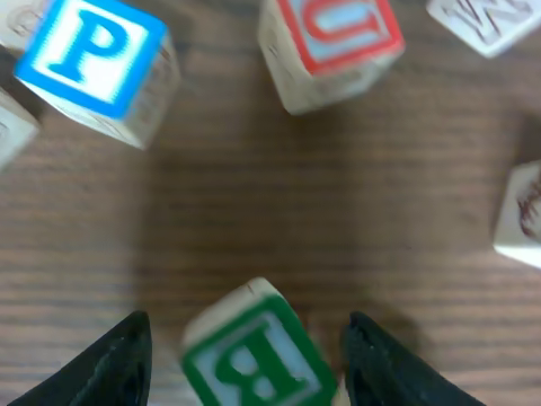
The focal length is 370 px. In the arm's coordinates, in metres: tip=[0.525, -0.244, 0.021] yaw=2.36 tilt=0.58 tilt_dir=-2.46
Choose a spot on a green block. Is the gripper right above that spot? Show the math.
Green block: at (255, 365)
Going straight down, the gripper lands at: (240, 333)
Gap right in the picture: about 0.002 m
Gap up in the picture: about -0.004 m
Picture right, in the arm's axes = (cos(yaw), sin(yaw)) = (cos(2.36), sin(2.36)) = (-0.710, 0.704)
Picture up, in the arm's axes = (-sin(yaw), cos(yaw)) = (-0.704, -0.710)
Move = gap right * picture right + gap up * picture up = 0.002 * (-0.710, 0.704) + (-0.004) * (-0.704, -0.710) = (0.001, 0.004) m
Target = tip + move = (0.525, -0.244) + (0.001, 0.004) = (0.526, -0.240) m
Distance to move = sqrt(0.001^2 + 0.004^2) = 0.004 m
Lined up (within 0.02 m)? 0.004 < 0.02, so yes
